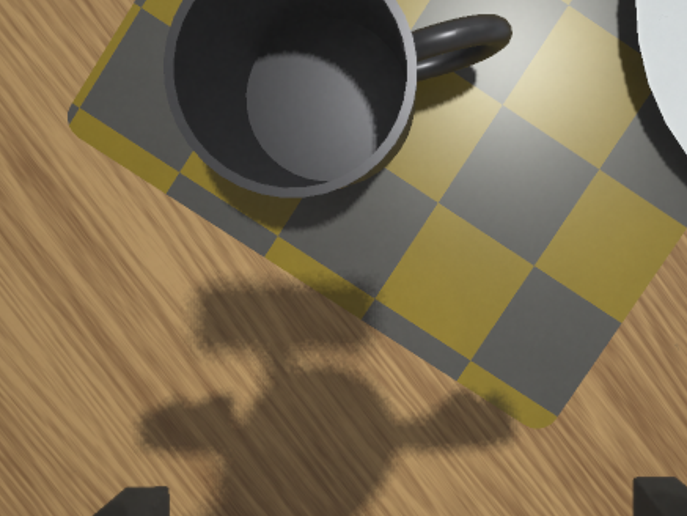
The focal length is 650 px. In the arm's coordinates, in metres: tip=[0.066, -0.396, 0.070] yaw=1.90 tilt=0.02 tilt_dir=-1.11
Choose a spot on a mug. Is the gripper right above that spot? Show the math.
Mug: at (305, 68)
Where the gripper would land: (407, 317)
Error right in the picture ≈ -0.043 m
Error up in the picture ≈ 0.110 m
Picture right, in the arm's axes = (cos(yaw), sin(yaw)) = (cos(1.90), sin(1.90)) = (-0.323, 0.946)
Picture up, in the arm's axes = (-sin(yaw), cos(yaw)) = (-0.946, -0.323)
Move = error right × picture right + error up × picture up = -0.043 × (-0.323, 0.946) + 0.110 × (-0.946, -0.323) = (-0.090, -0.076) m
New position = tip + move = (0.066, -0.396) + (-0.090, -0.076) = (-0.024, -0.472) m
Distance to move = √((-0.090)² + (-0.076)²) = 0.118 m
Lined up (within 0.02 m)? 0.118 ≥ 0.02, so no
